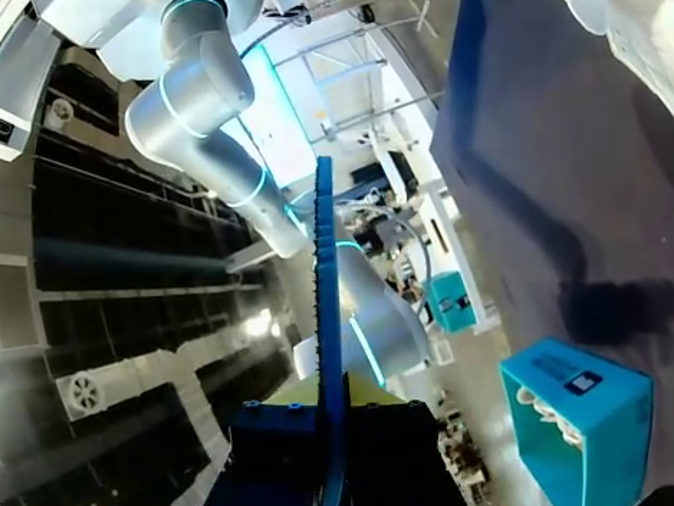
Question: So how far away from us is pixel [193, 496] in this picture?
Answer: Around 3109 mm

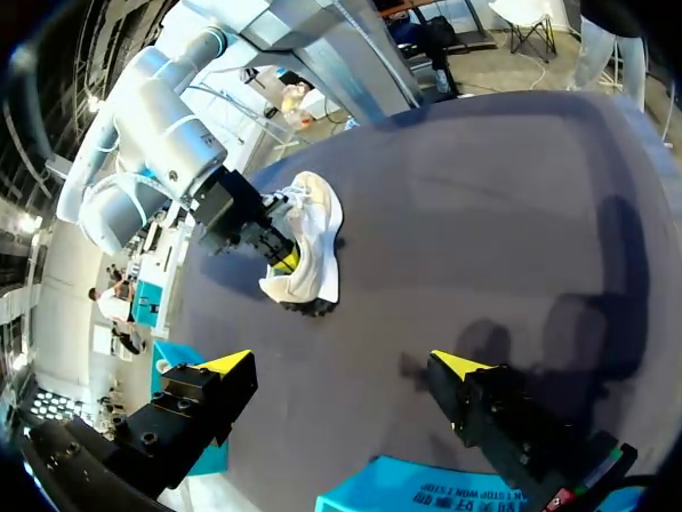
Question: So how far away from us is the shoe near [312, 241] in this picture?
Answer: Around 374 mm

